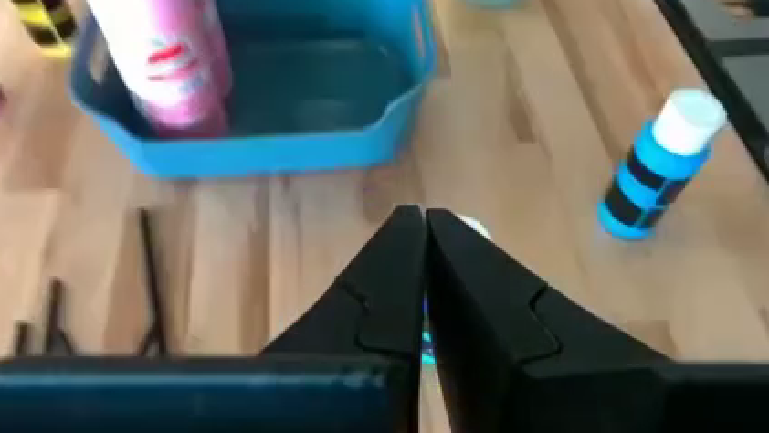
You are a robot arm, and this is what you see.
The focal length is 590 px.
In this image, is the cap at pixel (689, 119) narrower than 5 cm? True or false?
True.
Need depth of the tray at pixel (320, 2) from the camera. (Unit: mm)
~425 mm.
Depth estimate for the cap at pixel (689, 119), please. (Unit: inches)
~10.9 in.
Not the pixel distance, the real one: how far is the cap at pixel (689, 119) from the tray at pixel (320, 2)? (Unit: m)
~0.253 m.
